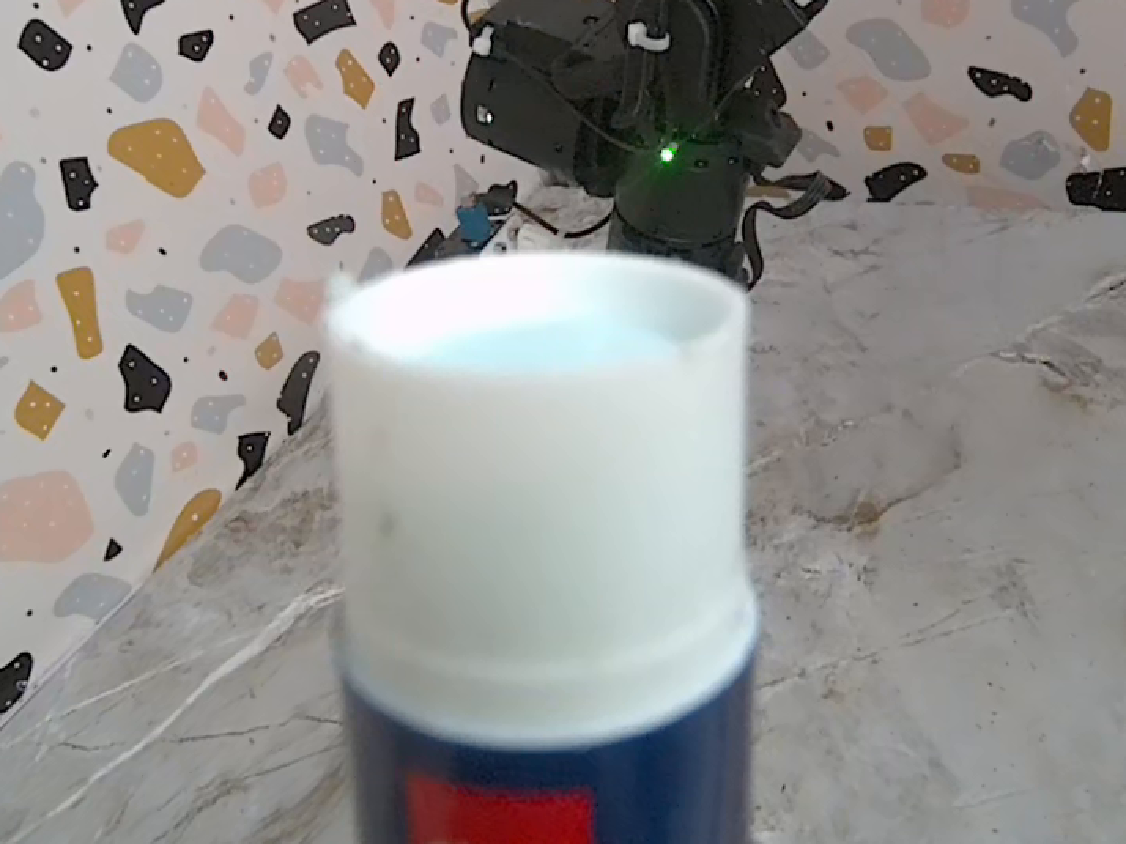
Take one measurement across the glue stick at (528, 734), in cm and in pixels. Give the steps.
Actual size ≈ 2.2 cm
Opposite edges: (349, 739), (749, 728)
Apparent size = sqrt((749 - 349)^2 + (739 - 728)^2) = 400 px
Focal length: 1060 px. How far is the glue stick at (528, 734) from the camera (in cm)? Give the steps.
Distance = focal length * actual size / apparent size = 1060 * 2.2 / 400 = 5.8 cm
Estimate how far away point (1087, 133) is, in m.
0.704
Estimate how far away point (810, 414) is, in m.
0.574
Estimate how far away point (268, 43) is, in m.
0.690
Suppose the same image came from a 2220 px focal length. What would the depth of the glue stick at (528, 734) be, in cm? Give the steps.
Distance = focal length * actual size / apparent size = 2220 * 2.2 / 400 = 12.2 cm
